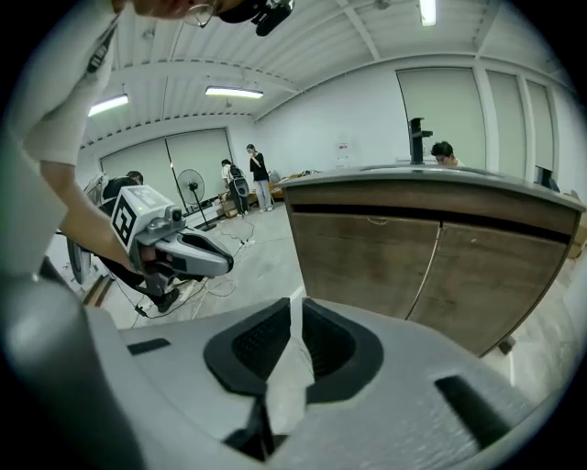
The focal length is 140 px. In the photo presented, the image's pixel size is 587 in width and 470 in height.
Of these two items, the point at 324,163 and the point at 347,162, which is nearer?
the point at 347,162

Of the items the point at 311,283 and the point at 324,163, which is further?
the point at 324,163

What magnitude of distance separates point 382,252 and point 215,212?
4374 mm

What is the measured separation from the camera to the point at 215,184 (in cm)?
369.4

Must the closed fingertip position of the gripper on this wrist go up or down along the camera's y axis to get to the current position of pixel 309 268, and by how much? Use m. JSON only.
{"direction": "down", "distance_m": 0.078}

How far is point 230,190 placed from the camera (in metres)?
3.239

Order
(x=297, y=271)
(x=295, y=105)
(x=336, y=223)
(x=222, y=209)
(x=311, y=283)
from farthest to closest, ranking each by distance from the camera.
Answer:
1. (x=222, y=209)
2. (x=295, y=105)
3. (x=297, y=271)
4. (x=311, y=283)
5. (x=336, y=223)

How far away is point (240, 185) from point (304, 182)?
3.354 m

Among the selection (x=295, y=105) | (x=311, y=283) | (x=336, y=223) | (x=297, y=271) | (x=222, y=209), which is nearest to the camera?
(x=336, y=223)

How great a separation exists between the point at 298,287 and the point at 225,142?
465.2 cm

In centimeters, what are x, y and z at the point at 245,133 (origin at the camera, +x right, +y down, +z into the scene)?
(-161.5, -317.9, 380.9)

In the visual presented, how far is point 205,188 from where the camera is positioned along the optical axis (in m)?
3.532

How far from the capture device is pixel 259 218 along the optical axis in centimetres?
287.6

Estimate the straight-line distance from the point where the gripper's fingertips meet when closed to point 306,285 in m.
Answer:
0.480

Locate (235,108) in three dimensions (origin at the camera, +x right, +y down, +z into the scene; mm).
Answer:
(-1730, -3548, 3041)

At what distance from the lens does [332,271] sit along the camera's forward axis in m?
0.427

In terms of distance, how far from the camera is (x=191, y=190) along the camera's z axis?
2.762 metres

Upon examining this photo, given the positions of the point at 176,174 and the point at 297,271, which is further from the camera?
the point at 176,174

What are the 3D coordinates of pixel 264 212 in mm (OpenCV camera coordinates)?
(-732, -465, 3248)

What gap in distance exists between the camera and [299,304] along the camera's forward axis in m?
0.879

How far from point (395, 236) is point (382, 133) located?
3081mm

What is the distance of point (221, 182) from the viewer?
12.478ft

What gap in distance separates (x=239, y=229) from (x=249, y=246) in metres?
0.843

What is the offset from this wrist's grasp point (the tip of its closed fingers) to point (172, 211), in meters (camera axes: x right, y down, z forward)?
(-0.184, -0.085, 0.068)

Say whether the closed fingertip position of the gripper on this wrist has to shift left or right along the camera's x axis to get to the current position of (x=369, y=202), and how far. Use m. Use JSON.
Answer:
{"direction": "right", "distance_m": 0.160}

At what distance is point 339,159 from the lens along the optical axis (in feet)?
8.898
